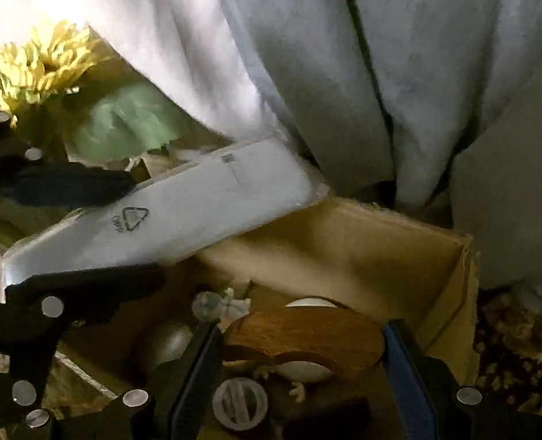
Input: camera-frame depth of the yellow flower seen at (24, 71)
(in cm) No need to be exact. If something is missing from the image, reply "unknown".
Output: Roughly 19 cm.
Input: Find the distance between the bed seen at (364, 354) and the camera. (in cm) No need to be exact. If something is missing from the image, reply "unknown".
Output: unknown
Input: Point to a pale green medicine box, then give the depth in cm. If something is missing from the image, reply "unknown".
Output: unknown
